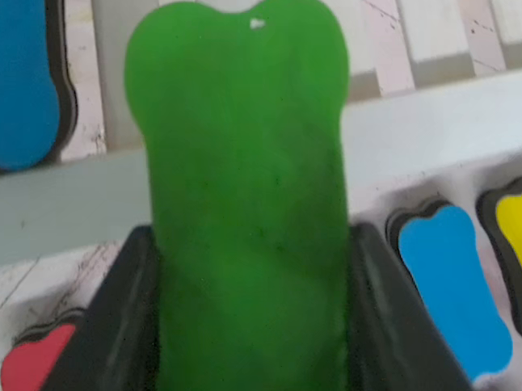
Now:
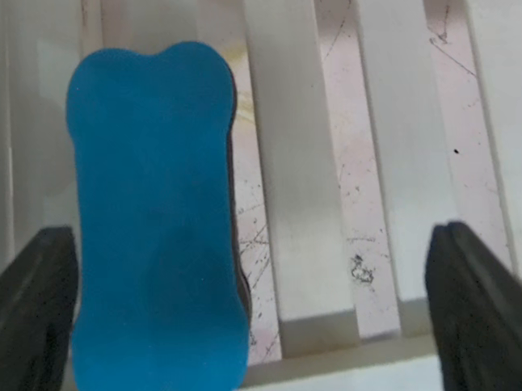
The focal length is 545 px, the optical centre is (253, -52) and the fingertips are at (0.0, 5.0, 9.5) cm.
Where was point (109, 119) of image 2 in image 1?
out of view
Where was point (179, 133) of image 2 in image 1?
out of view
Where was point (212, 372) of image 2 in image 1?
[23, 140]
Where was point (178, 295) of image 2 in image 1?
out of view
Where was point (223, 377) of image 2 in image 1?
[33, 144]
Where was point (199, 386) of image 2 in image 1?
[12, 151]
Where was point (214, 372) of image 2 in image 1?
[25, 140]
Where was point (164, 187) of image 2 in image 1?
out of view
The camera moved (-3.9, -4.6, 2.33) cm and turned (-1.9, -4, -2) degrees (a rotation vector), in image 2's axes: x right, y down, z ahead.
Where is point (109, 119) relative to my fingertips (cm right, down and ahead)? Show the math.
Same point in image 1: out of view, so can't triangulate
Depth by eye ≈ 12.4 cm
Right of the camera ≈ -3.3 cm
Down from the camera ≈ 3.6 cm
From the fingertips = (right, down, depth) − fingertips = (-3.3, 3.6, 12.4) − (0.0, 5.0, 9.5) = (-3.3, -1.4, 2.9) cm
Between the fingers? no
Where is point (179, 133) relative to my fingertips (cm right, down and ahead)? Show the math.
Same point in image 1: out of view, so can't triangulate
Depth by eye ≈ 12.4 cm
Right of the camera ≈ -1.7 cm
Down from the camera ≈ 3.9 cm
From the fingertips = (right, down, depth) − fingertips = (-1.7, 3.9, 12.4) − (0.0, 5.0, 9.5) = (-1.7, -1.1, 2.9) cm
Between the fingers? no
